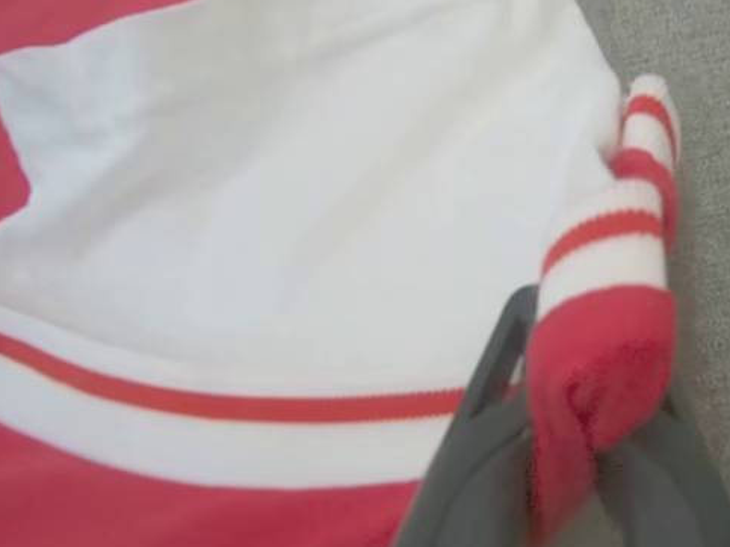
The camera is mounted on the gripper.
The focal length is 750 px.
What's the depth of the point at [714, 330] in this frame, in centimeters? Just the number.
11.5
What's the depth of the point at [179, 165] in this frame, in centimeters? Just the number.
16.9
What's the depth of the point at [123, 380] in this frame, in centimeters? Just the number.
15.0
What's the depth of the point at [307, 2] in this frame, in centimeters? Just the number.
16.6
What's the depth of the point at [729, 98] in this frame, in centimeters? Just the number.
13.3
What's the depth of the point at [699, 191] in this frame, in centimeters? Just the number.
12.7
